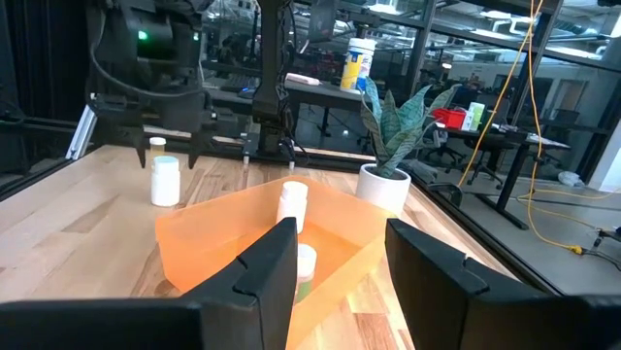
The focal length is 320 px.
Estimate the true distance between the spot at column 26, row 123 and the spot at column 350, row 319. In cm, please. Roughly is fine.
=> roughly 73 cm
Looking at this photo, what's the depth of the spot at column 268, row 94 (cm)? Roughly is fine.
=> Depth: 65 cm.
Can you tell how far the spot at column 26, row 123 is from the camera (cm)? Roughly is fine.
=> 63 cm, roughly.
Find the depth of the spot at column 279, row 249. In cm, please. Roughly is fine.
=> It's roughly 8 cm from the lens.
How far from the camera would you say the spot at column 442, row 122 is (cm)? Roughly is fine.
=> It's 250 cm away.
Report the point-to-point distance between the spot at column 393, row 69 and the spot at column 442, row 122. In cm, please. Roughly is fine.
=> About 119 cm apart.
